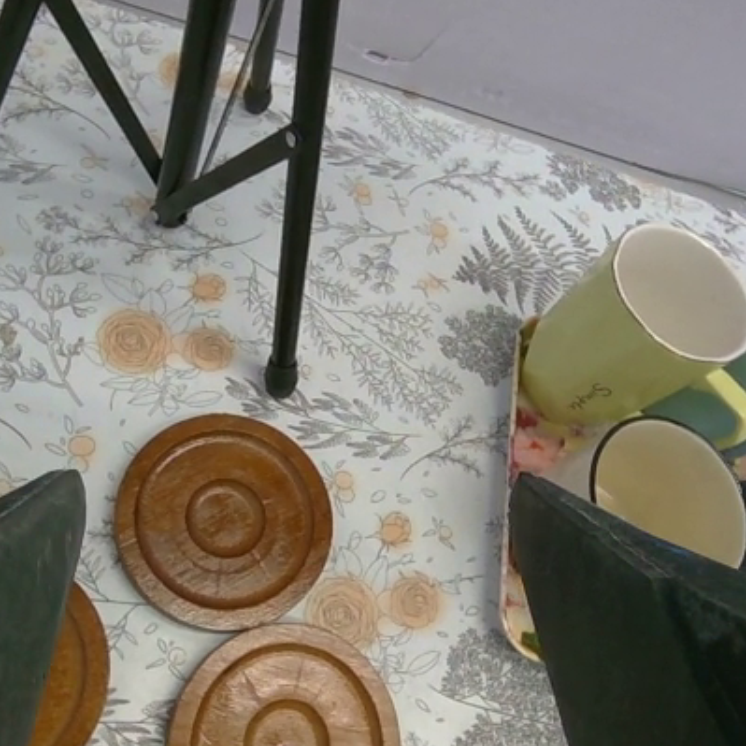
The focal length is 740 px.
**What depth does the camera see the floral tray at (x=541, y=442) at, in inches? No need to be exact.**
About 17in

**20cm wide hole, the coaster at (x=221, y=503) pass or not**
Yep

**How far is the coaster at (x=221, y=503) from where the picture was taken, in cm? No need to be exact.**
About 37cm

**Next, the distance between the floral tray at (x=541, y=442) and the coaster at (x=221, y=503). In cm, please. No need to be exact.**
About 20cm

